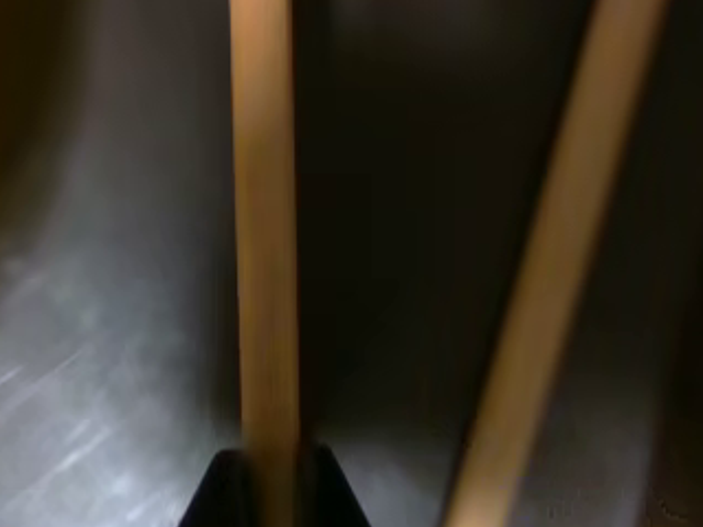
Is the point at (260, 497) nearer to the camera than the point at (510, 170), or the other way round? The point at (260, 497)
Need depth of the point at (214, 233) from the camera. 4.2 in
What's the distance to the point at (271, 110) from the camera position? 3.8 in
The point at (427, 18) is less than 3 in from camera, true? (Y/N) N
